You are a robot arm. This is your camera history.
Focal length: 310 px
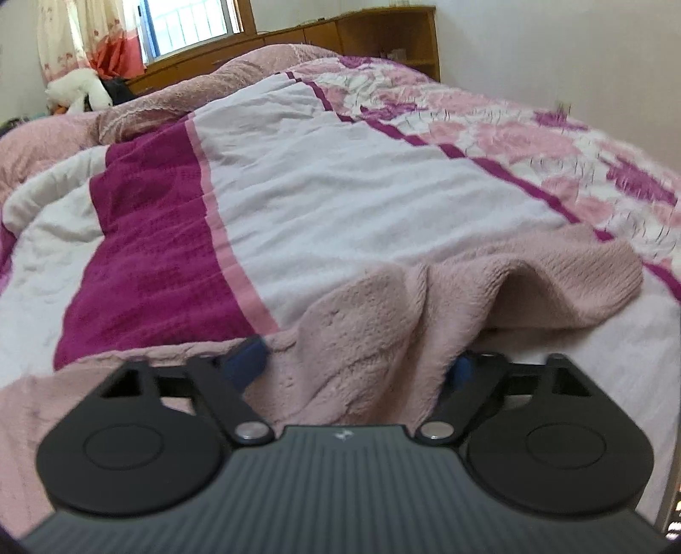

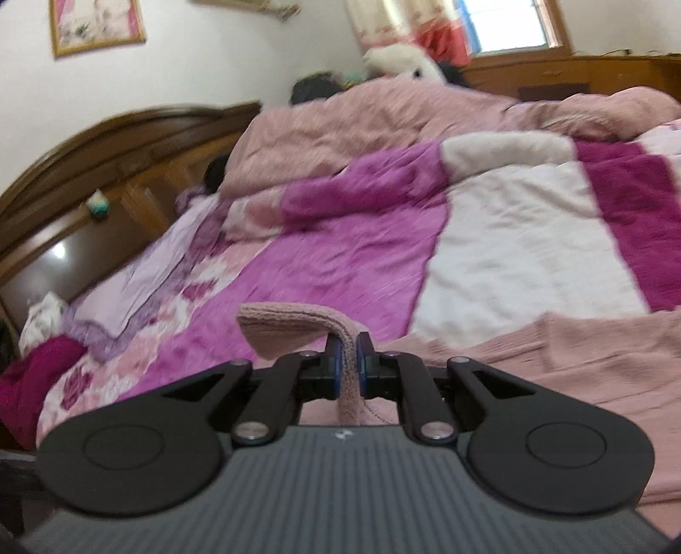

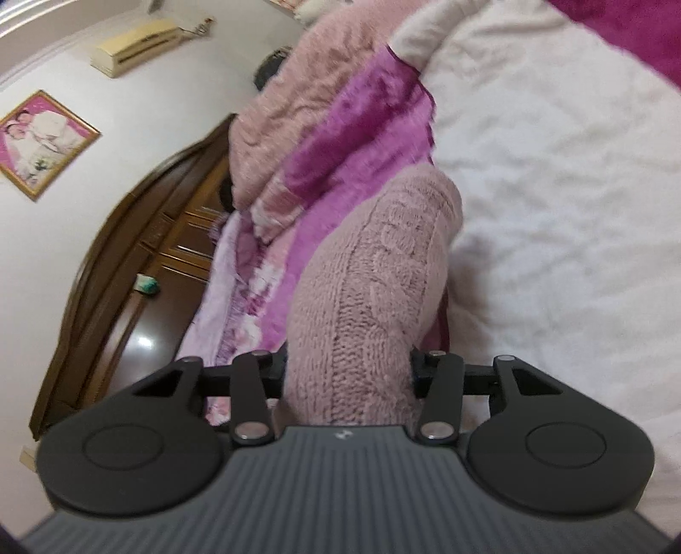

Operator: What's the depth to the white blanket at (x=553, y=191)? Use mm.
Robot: Around 202 mm.
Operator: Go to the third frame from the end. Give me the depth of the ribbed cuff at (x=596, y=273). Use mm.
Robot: I'd estimate 126 mm.
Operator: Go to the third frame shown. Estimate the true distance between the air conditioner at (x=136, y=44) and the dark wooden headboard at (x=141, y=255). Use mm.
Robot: Around 1580 mm, point to point.
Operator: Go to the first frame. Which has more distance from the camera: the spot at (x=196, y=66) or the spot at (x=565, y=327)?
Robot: Looks like the spot at (x=196, y=66).
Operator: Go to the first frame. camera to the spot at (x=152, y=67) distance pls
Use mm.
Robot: About 1636 mm.
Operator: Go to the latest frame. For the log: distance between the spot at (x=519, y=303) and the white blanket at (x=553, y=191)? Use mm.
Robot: Around 95 mm, point to point.
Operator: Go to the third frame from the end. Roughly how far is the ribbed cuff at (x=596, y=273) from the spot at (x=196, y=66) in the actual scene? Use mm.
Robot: I get 2275 mm.
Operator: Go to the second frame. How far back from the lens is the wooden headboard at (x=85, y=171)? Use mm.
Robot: Roughly 920 mm.
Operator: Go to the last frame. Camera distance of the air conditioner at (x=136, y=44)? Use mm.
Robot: I'd say 1432 mm.
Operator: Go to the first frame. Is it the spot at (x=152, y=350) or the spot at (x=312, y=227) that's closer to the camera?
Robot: That's the spot at (x=152, y=350).
